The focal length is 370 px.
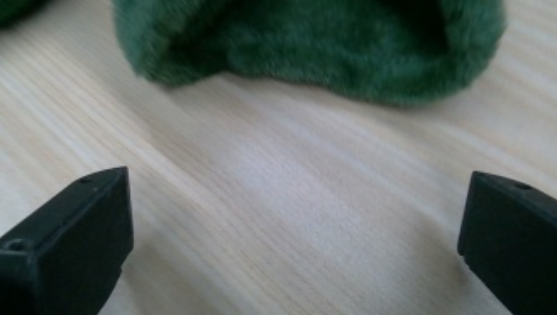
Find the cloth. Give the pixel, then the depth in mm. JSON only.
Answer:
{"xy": [307, 22], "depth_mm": 130}

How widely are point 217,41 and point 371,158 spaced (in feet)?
0.210

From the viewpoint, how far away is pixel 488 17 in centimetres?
10.0

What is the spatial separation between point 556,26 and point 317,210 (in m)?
0.123

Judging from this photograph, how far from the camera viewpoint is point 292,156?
0.379 feet

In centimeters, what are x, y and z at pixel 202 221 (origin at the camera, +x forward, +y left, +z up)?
(10.5, 2.2, -1.8)

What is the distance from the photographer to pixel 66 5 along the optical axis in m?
0.139

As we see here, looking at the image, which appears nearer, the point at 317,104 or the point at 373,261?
the point at 373,261

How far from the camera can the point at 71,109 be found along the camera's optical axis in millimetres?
118

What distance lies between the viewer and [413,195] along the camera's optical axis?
0.112m

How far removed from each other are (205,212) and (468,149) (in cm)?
8.5

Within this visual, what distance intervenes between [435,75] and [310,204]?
2.19 inches

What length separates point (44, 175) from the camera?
0.108 metres

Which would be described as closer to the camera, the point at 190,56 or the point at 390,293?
the point at 390,293

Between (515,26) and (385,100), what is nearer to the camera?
(385,100)

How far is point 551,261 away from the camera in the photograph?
6.8 cm

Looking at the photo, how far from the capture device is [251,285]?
0.322ft

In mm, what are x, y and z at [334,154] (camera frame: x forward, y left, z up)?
(117, -17, 1)
